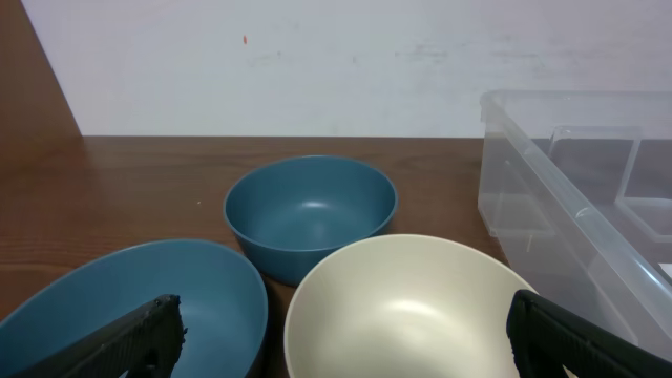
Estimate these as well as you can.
By my estimate, the surface at x=231, y=49 is 55 cm from the camera.
The straight-line distance between the surface at x=77, y=333 and the surface at x=357, y=177 is 28 cm.
Comparing how far the surface at x=77, y=333 and the surface at x=617, y=46 are from the camera, the nearer is the surface at x=77, y=333.
Measured from the camera, the surface at x=485, y=167 is 37 cm away.
